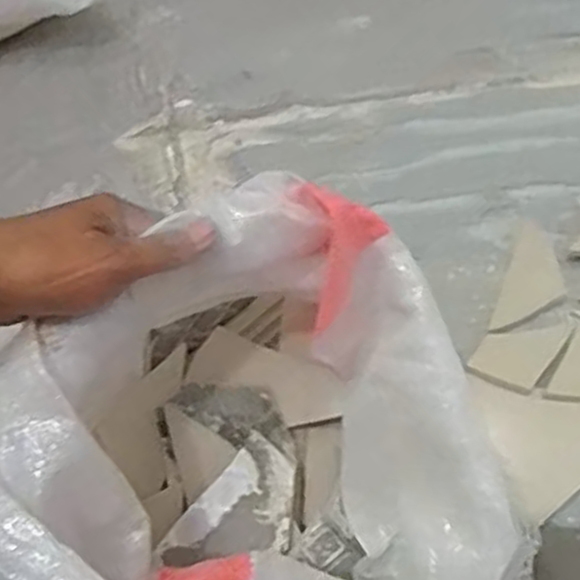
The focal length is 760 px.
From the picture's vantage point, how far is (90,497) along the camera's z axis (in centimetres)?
43.2

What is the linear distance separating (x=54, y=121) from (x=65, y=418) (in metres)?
0.581

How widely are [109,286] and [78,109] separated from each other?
56.1cm

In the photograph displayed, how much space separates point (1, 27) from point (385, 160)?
1.553ft

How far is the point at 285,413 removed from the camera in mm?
586

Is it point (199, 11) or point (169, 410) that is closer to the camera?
point (169, 410)

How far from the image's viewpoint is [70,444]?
40.7 cm

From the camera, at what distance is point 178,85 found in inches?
35.78

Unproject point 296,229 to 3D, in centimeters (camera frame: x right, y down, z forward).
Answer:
(0.5, -3.6, 46.1)

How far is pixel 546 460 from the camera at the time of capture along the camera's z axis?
0.664 metres

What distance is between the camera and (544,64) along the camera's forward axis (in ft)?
2.855

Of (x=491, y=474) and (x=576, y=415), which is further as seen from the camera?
(x=576, y=415)

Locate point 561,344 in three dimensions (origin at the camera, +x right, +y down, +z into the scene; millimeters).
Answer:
(261, 53, 706)

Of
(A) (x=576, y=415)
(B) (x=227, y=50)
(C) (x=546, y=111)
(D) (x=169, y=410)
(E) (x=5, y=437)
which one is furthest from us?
(B) (x=227, y=50)

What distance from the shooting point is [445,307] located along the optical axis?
75.1 centimetres

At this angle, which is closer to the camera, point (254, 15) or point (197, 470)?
point (197, 470)

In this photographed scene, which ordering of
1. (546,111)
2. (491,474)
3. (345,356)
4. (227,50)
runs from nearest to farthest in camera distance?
(491,474)
(345,356)
(546,111)
(227,50)

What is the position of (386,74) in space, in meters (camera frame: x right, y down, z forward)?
(0.114, -0.249, 0.885)

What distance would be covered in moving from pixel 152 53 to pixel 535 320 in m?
0.555

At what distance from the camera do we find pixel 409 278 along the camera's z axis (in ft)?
1.528

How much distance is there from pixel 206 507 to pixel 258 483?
0.042 m

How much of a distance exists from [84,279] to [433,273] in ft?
1.476

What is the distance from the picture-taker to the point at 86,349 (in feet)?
1.412
